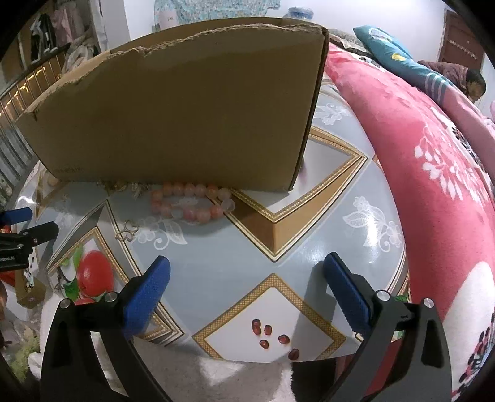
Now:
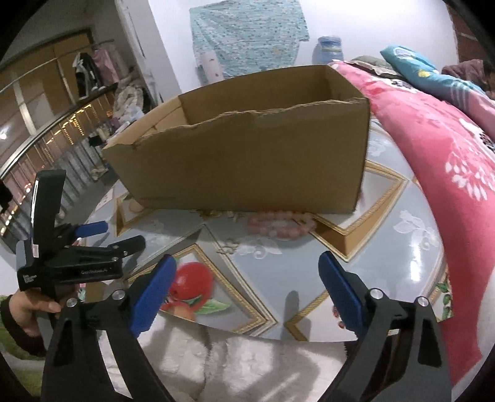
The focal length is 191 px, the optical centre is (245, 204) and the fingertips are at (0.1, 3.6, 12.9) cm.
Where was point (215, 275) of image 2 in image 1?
[115, 269]
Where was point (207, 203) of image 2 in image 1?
[110, 173]
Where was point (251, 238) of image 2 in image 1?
[152, 220]
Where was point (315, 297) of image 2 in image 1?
[232, 305]
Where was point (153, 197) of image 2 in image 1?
[63, 168]
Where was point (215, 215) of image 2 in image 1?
[119, 189]
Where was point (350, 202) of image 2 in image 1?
[286, 176]
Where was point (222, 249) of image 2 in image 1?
[120, 235]
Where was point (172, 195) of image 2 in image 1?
[76, 166]
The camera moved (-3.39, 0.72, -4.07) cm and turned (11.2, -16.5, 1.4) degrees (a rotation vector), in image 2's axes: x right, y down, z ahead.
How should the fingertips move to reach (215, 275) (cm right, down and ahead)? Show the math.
In image 1: (115, 269)
Lens distortion: too large to triangulate
Depth by eye ≈ 16.0 cm
Right of the camera ≈ -2.6 cm
Down from the camera ≈ 6.3 cm
From the fingertips = (right, down, depth) − fingertips = (-2.6, 6.3, 16.0) − (0.1, 3.6, 12.9) = (-2.7, 2.7, 3.1) cm
Between the fingers? no
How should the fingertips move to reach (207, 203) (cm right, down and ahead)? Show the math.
In image 1: (110, 173)
Lens distortion: too large to triangulate
Depth by eye ≈ 20.9 cm
Right of the camera = (x − centre x) × depth / focal length = (207 − 245) × 20.9 / 191 = -4.2 cm
Down from the camera = (y − centre y) × depth / focal length = (203 − 204) × 20.9 / 191 = -0.1 cm
From the fingertips = (right, down, depth) − fingertips = (-4.2, -0.1, 20.9) − (0.1, 3.6, 12.9) = (-4.3, -3.7, 8.0) cm
Between the fingers? no
